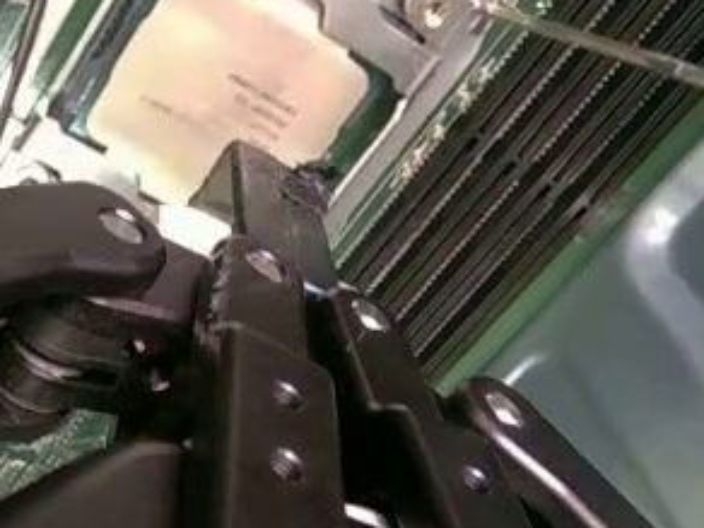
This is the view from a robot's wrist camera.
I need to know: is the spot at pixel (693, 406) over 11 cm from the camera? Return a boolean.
true
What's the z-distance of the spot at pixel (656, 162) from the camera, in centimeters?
I'd say 21.2 cm.
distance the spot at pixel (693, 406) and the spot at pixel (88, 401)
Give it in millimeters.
About 121 mm.
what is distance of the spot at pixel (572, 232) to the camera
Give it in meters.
Roughly 0.215 m.
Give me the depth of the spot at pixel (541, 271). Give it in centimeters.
The camera is 21.9 cm from the spot at pixel (541, 271).
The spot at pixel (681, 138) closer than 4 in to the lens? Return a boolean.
false
